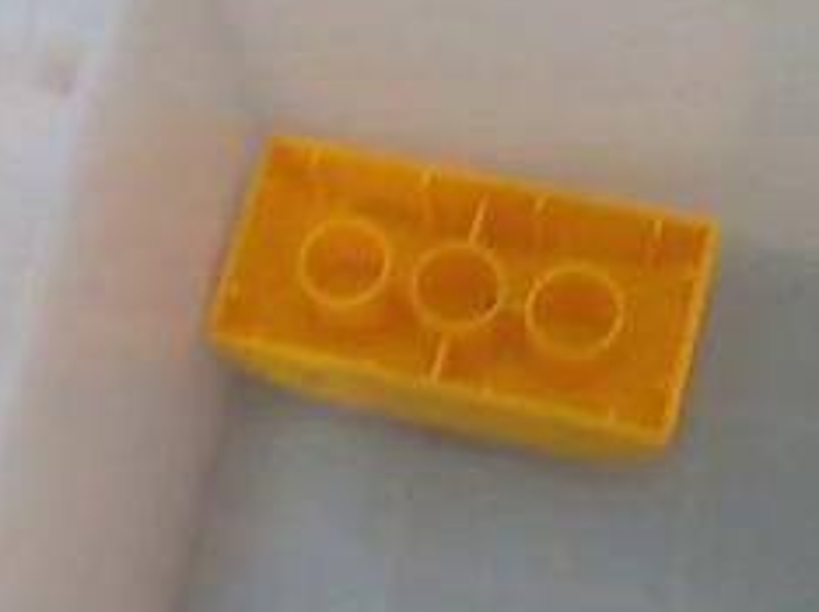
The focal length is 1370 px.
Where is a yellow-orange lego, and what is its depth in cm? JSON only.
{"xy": [456, 299], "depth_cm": 18.8}
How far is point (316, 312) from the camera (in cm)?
18.6
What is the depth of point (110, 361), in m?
0.153
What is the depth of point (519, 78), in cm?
16.7
